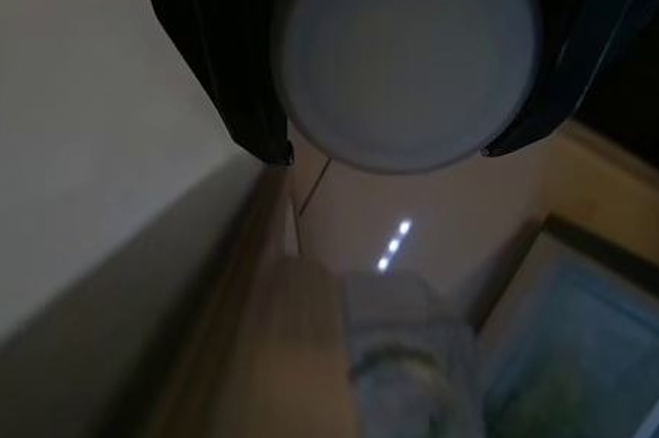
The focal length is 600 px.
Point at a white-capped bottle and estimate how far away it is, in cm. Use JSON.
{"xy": [407, 48], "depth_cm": 7.4}
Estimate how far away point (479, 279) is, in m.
0.806
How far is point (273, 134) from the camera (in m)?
0.094
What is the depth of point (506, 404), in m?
0.687
